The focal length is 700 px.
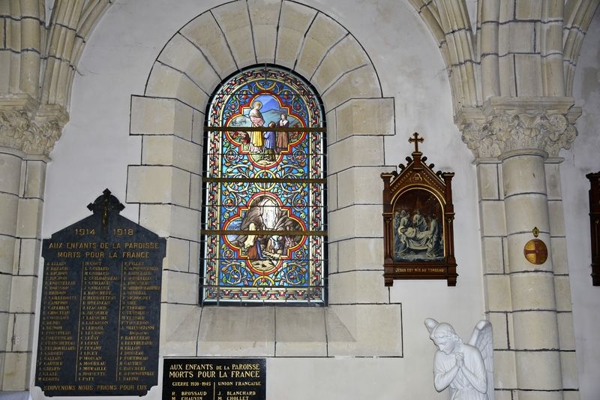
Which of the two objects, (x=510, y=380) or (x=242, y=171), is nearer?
(x=510, y=380)

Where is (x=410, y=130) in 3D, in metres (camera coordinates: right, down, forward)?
(1.15, -0.72, 7.25)

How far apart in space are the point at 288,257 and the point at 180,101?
6.65 feet

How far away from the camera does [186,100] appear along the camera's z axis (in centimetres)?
754

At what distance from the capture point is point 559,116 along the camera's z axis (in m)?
6.70

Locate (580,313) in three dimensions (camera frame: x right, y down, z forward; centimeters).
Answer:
(270, 109, 672)

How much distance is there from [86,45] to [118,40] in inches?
13.3

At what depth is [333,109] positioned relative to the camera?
7754 mm

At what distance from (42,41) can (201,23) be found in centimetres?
165

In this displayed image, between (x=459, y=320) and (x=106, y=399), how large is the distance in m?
3.44

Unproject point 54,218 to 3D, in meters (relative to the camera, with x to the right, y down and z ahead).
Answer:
(-2.43, 0.18, 6.91)

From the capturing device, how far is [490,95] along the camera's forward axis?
6.88 meters

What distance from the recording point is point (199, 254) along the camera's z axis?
739 cm

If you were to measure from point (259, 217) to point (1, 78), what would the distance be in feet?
9.63

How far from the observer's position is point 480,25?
7.07 meters

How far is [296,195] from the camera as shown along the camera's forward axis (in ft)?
25.3

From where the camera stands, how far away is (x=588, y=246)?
6.89 metres

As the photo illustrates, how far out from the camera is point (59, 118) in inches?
274

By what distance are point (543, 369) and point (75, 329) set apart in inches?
170
